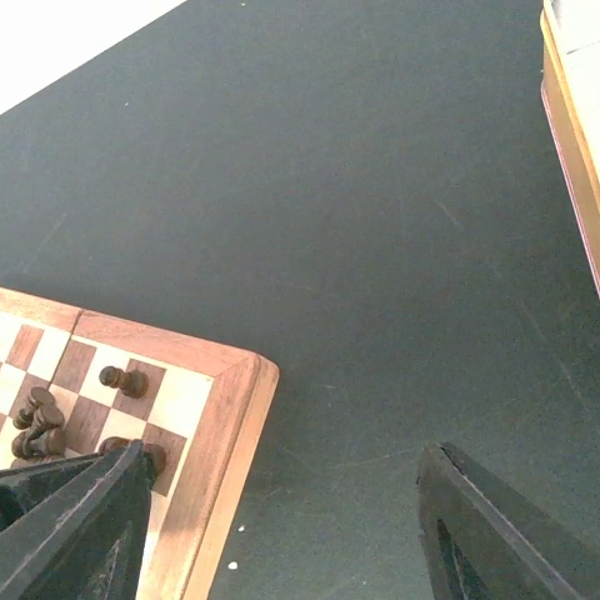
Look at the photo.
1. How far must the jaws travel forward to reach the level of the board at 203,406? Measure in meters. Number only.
0.133
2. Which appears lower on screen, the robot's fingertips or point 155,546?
point 155,546
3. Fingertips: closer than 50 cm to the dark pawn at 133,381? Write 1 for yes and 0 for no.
1
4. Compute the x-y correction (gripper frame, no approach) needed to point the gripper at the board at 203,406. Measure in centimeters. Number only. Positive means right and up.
(-3.9, -8.9)
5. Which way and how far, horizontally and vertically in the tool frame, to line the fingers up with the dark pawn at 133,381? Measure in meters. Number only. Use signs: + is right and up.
(-0.080, -0.086)
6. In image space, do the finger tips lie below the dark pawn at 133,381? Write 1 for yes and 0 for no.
1
